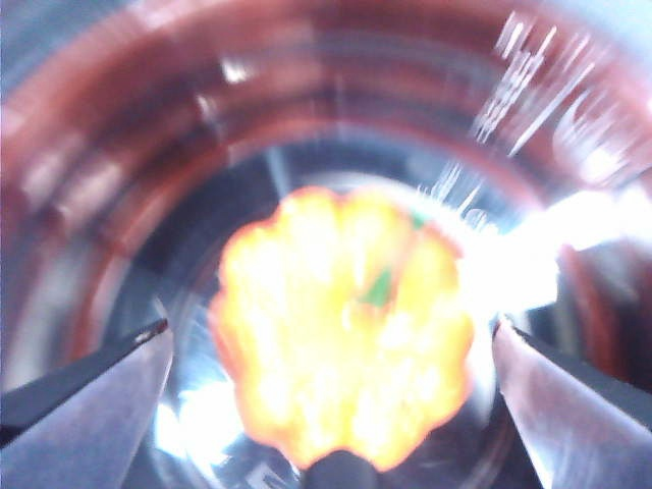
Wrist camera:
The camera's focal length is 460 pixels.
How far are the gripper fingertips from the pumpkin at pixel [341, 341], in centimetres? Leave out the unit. 1.6
